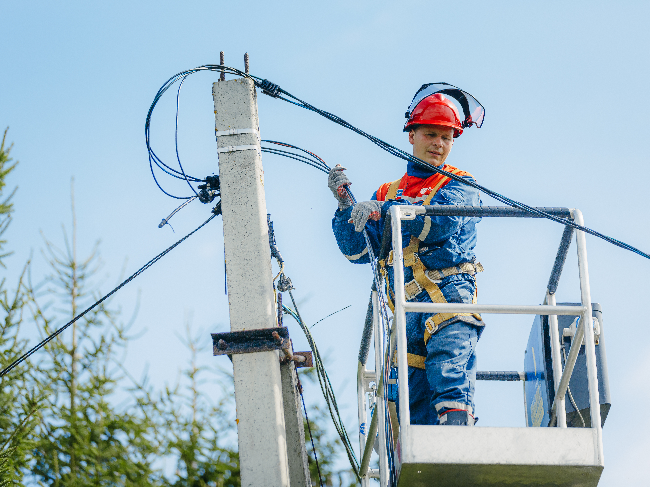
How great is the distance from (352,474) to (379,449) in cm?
1126

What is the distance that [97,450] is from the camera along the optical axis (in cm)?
1825

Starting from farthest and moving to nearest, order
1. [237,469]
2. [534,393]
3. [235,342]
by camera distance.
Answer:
[237,469]
[534,393]
[235,342]

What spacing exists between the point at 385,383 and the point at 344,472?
38.2 ft

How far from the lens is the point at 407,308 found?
7205mm

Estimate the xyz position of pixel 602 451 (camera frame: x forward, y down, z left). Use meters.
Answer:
(6.96, 0.90, -1.21)

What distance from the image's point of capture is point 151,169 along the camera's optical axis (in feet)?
36.3

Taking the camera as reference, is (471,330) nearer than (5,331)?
Yes

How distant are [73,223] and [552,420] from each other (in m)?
16.5

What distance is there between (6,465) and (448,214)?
29.4ft

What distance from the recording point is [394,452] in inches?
309

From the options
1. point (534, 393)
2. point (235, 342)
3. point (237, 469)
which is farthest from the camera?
point (237, 469)

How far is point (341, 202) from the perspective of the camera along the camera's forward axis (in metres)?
9.64

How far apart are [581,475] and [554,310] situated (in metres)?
0.75

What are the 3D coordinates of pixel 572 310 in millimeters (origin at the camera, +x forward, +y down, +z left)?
(7426, 310, -1148)

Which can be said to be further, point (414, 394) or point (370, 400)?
point (370, 400)

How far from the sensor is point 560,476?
7137 mm

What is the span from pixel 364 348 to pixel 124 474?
7.40m

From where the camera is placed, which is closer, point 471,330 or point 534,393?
point 471,330

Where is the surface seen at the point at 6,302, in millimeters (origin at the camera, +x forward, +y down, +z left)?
(19965, 732, 3958)

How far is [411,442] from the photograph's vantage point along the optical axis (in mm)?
6861

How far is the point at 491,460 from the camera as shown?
22.5ft

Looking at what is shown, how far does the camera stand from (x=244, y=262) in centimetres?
857
